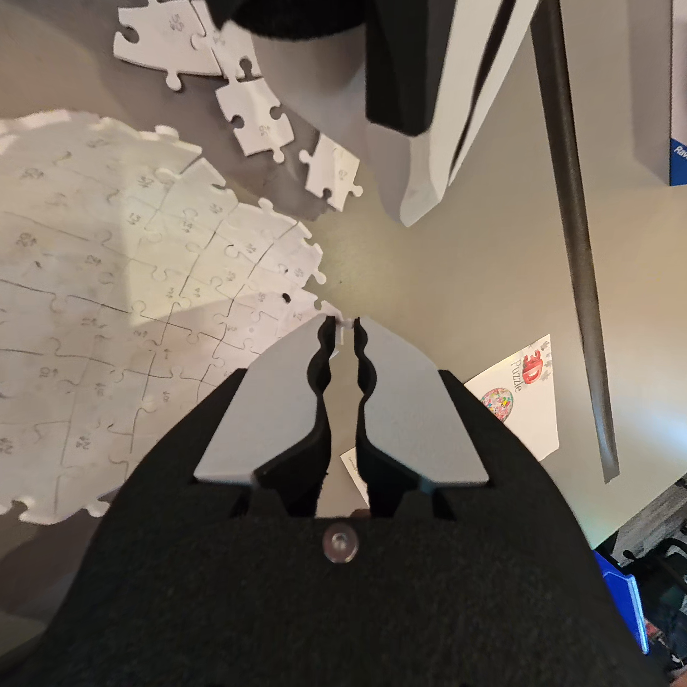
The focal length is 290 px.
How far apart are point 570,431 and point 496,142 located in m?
0.299

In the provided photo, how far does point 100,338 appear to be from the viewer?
0.408 ft

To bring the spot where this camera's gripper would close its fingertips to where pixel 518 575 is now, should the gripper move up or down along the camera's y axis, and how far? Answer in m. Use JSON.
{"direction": "down", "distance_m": 0.047}

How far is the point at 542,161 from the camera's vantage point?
19.8 cm

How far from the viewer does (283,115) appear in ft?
0.470

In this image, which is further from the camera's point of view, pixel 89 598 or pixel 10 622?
pixel 10 622

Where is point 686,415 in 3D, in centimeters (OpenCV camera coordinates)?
(45.6, 9.6, 38.4)

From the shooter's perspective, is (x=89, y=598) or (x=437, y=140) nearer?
(x=89, y=598)

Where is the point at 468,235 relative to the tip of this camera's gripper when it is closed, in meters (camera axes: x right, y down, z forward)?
(0.087, -0.064, 0.056)

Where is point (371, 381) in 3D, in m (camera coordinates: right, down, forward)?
(0.009, 0.012, 0.091)

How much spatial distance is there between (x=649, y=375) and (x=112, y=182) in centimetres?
49.1

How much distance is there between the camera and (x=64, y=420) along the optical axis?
0.110 m

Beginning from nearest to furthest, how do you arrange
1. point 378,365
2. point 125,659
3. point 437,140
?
1. point 125,659
2. point 437,140
3. point 378,365

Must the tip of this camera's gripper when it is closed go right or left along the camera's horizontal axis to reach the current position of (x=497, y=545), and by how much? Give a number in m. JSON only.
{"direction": "right", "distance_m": 0.027}

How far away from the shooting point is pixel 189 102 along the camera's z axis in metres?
0.132

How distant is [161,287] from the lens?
138 mm

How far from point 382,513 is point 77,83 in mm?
326

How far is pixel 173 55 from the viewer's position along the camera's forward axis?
0.409ft

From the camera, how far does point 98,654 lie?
38 millimetres

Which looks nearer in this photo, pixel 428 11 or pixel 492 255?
pixel 428 11

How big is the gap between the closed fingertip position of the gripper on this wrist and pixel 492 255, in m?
0.139

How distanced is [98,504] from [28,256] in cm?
9.4

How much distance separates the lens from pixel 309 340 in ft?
0.352

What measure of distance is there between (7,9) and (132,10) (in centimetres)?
4.3

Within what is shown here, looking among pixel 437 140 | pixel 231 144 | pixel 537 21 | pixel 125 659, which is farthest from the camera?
pixel 537 21

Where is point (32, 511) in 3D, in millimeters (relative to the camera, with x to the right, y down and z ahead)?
(-101, 54, 94)

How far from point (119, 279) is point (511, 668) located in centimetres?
16.3
